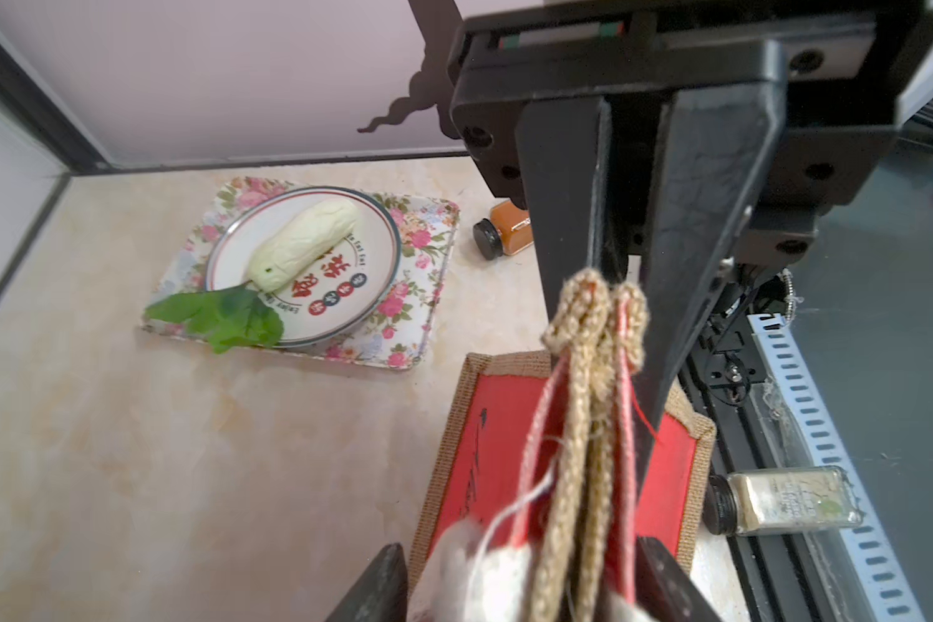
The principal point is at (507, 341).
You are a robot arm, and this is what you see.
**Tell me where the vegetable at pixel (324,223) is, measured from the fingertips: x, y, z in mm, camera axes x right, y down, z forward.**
(-200, -157, 346)

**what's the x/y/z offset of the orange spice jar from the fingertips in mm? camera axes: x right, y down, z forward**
(-12, -148, 362)

